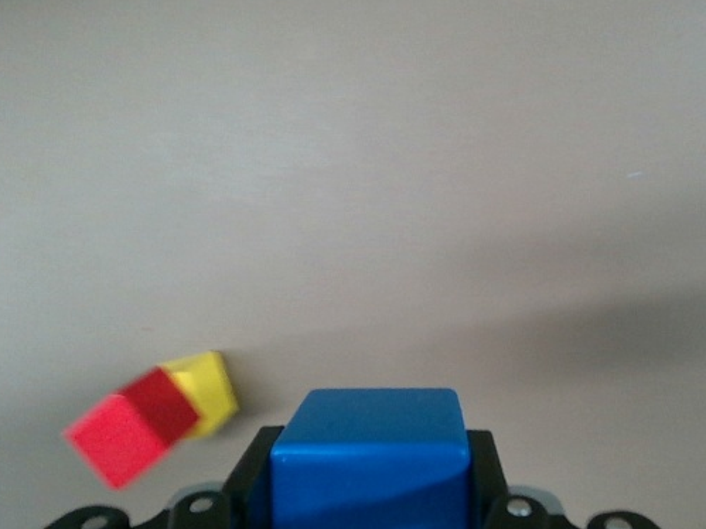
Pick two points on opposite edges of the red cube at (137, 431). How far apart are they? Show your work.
Real size ≈ 4.8 cm
Opposite edges: (109, 396), (159, 459)
Size in pixels = √((159 - 109)² + (459 - 396)²) = 80 px
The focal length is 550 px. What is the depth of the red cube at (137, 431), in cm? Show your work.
Distance from the camera = focal length · real size / size in pixels = 550 · 4.8 / 80 = 33.0 cm
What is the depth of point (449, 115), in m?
0.384
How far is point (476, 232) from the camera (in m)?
0.394
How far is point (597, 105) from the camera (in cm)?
37.4
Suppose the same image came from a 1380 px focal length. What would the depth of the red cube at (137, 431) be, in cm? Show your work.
Distance from the camera = focal length · real size / size in pixels = 1380 · 4.8 / 80 = 82.8 cm
